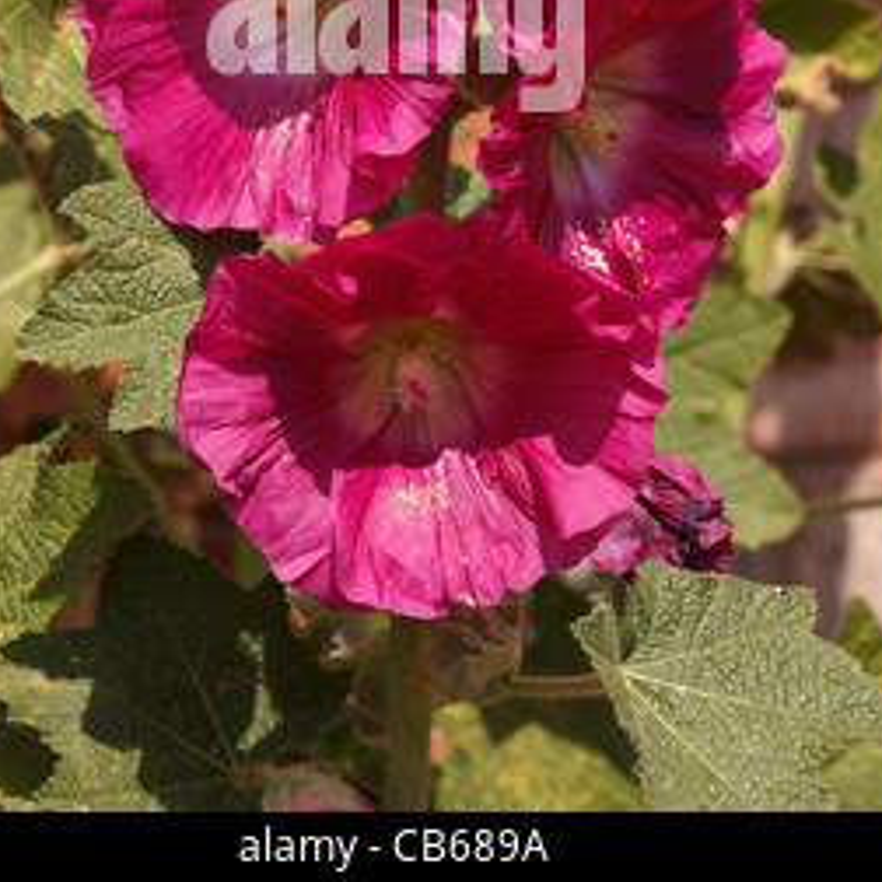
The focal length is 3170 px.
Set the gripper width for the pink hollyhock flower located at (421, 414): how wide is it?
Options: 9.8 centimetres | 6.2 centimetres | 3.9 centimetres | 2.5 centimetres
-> 9.8 centimetres
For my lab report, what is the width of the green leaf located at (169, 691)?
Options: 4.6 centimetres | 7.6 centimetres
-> 7.6 centimetres
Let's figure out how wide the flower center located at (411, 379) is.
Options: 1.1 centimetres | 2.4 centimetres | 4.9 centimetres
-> 2.4 centimetres
